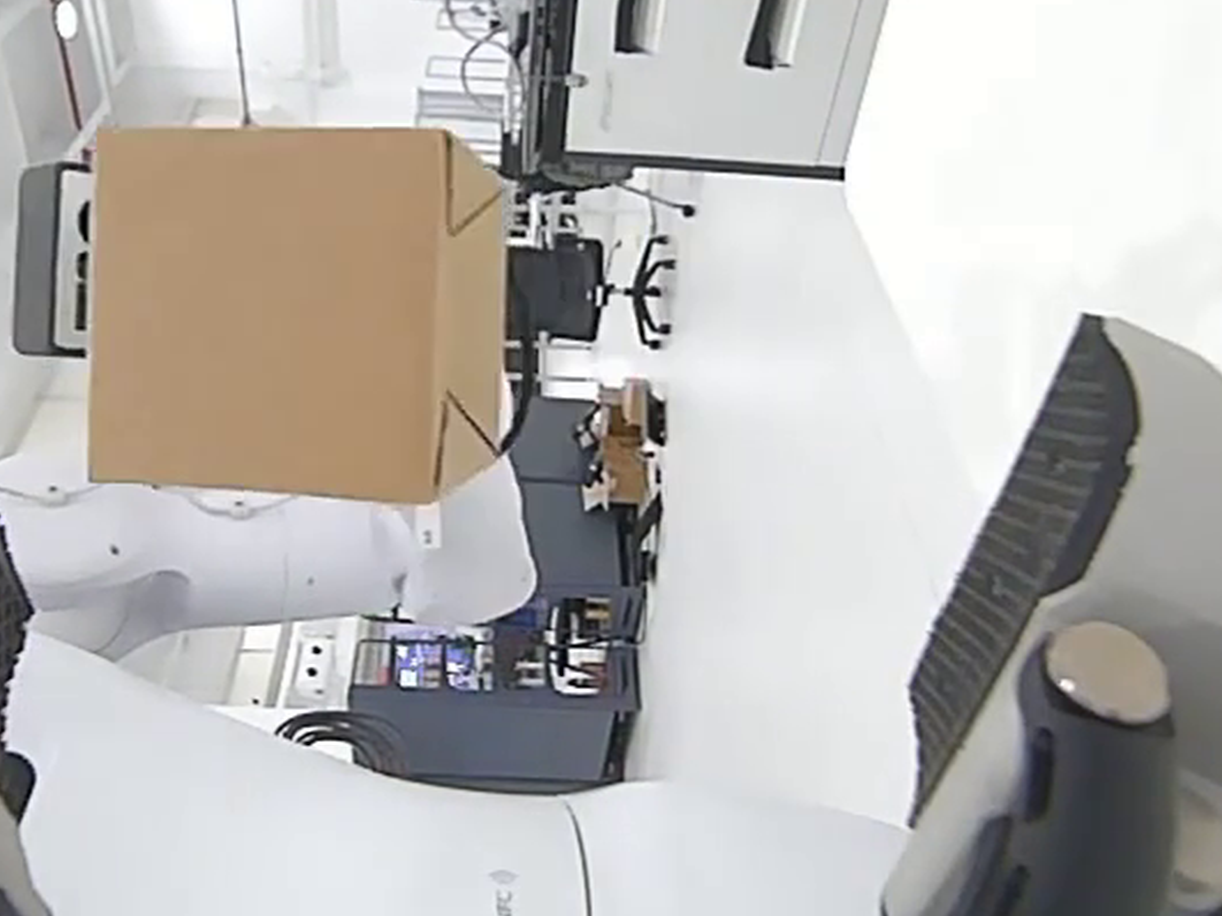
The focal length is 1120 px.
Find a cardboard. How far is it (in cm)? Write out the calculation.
Pixel: (291, 295)
Opposite edges: (298, 130), (298, 493)
Size in pixels = 493 - 130 = 363 px
Real size: about 8.0 cm
Distance from the camera = focal length * real size / size in pixels = 1120 * 8.0 / 363 = 24.7 cm
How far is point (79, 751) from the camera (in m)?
0.530
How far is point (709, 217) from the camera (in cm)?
413.0
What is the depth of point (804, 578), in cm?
285.4
